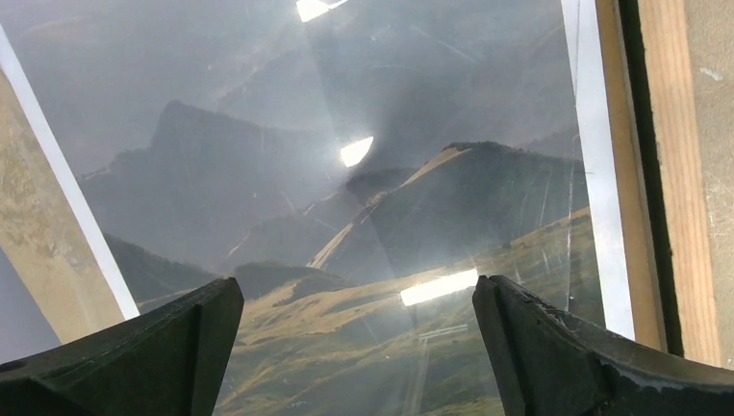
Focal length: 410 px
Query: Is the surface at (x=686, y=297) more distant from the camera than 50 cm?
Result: nope
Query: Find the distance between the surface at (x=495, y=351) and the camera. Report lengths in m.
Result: 0.138 m
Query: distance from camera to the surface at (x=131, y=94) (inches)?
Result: 8.9 in
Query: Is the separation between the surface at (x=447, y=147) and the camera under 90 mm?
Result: nope
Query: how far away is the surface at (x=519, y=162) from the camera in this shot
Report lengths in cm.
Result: 18.6 cm
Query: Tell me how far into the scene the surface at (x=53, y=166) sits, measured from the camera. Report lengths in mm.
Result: 256 mm
